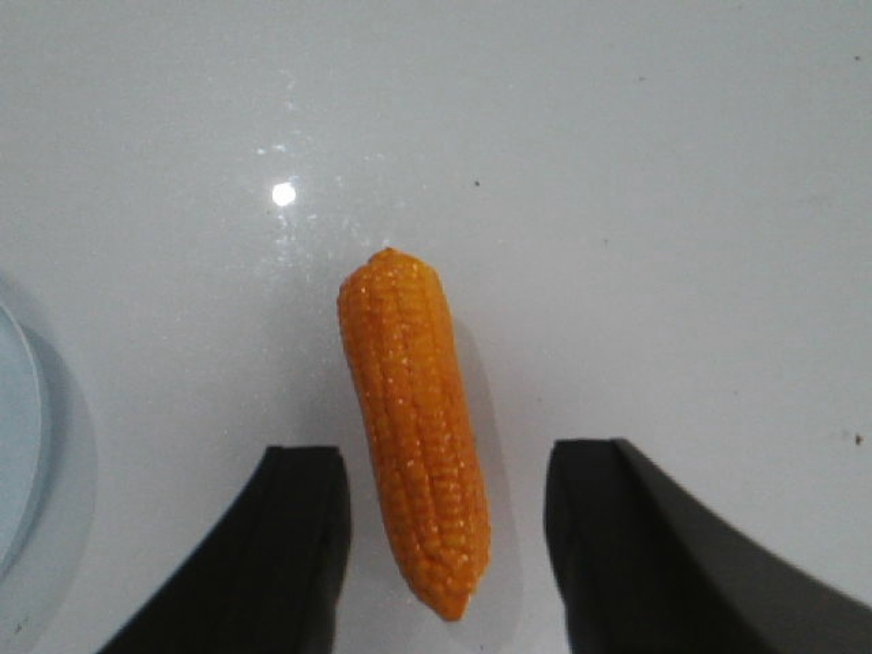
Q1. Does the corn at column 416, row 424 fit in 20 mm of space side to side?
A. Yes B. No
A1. B

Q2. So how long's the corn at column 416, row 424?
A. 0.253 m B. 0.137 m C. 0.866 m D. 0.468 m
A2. B

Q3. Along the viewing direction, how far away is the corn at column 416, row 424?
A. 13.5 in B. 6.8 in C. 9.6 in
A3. C

